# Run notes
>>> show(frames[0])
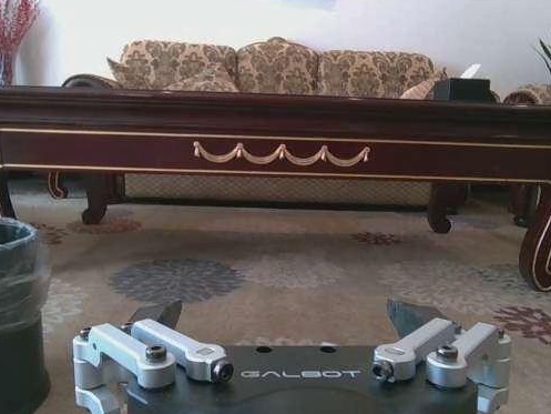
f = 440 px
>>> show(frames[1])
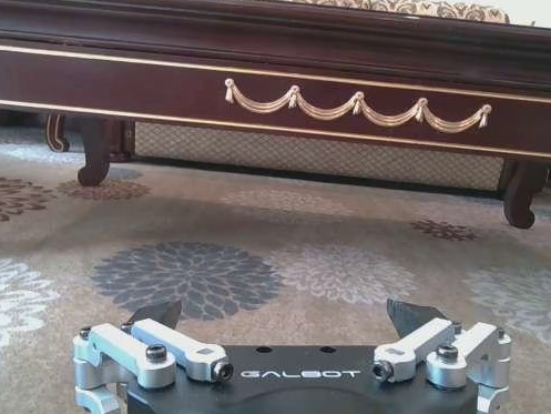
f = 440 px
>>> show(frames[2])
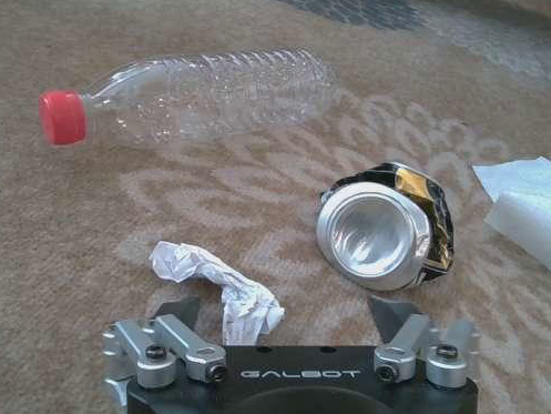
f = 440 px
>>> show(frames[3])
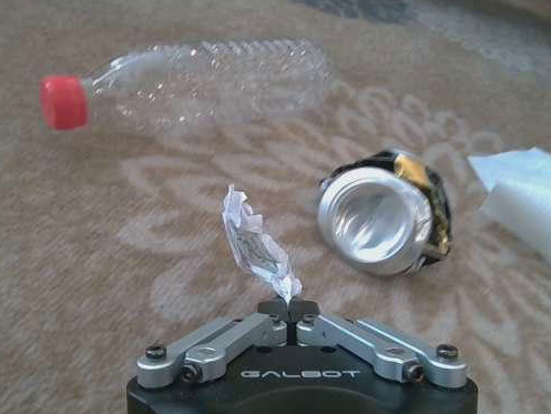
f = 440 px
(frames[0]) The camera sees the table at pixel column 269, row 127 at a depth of 1.1 m.
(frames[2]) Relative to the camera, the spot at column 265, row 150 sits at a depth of 0.3 m.
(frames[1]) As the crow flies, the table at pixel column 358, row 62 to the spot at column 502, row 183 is 1.5 m.
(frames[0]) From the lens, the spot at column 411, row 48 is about 3.1 m away.
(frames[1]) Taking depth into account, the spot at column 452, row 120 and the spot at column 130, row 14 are 0.6 m apart.
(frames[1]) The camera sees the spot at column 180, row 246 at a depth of 1.0 m.
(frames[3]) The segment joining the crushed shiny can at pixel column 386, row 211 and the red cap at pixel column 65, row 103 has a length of 0.2 m.
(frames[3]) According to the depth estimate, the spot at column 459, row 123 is 0.5 m from the camera.
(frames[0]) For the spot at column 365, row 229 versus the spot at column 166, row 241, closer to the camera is the spot at column 166, row 241.
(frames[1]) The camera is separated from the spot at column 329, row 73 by 0.7 m.
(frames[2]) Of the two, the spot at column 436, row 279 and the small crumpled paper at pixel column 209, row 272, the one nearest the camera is the small crumpled paper at pixel column 209, row 272.
